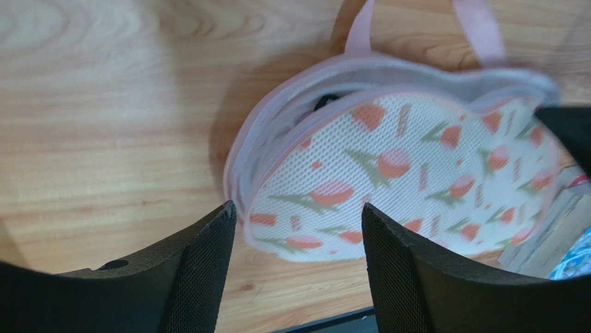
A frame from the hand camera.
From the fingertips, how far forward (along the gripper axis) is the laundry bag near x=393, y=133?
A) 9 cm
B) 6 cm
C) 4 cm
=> B
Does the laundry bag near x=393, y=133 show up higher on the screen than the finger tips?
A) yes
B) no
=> A
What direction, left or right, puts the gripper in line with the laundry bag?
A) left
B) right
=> B
